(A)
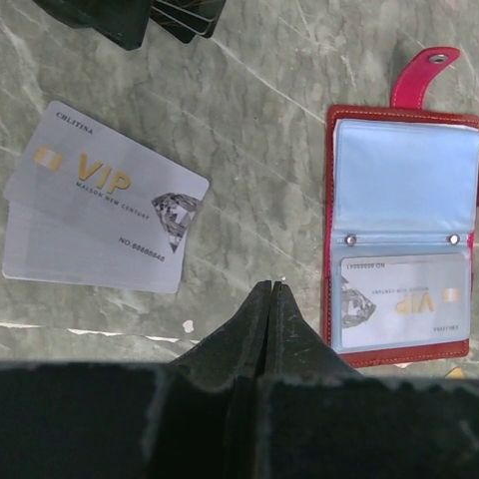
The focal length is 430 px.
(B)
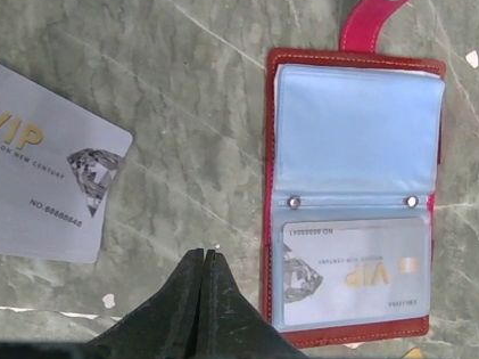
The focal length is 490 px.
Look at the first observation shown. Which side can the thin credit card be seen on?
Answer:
Right
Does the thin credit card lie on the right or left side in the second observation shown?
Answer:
Right
